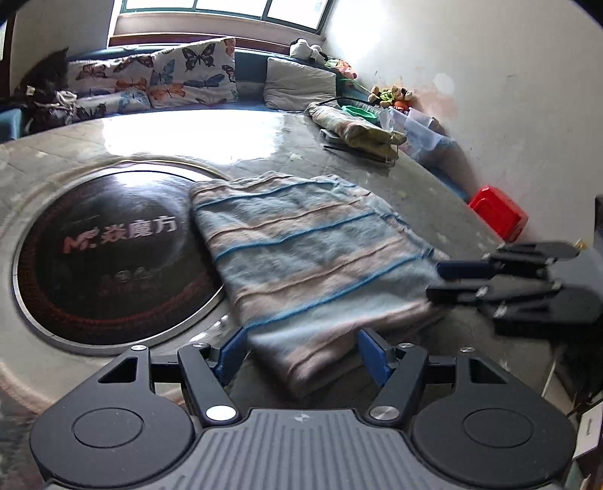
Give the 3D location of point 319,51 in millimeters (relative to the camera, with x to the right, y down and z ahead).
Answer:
(134, -1794, 1846)

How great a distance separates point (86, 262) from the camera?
18.1 centimetres

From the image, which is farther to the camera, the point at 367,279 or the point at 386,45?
the point at 386,45

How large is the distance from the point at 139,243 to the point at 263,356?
0.150m

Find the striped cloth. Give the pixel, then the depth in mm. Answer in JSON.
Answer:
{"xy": [309, 249], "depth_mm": 232}

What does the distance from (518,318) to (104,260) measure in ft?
1.016

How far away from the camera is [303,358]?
0.156 meters

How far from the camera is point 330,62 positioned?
199.5cm

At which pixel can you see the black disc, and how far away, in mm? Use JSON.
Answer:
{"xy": [113, 256], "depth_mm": 195}

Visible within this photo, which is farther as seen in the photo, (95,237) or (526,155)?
(526,155)

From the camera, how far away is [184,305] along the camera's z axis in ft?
0.621

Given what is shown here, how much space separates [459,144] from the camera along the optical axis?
1.556 m

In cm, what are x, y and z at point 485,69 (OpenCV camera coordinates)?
(119.4, -128.2, 118.6)

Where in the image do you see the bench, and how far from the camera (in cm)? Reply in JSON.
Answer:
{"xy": [339, 158], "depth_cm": 45.7}

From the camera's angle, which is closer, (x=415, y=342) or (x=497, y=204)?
(x=415, y=342)

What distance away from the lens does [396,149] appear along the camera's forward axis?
1.741ft

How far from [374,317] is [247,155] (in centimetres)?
29.2

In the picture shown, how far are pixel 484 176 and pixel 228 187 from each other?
180.3 centimetres

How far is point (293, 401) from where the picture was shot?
6.32 inches

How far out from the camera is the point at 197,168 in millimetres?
317
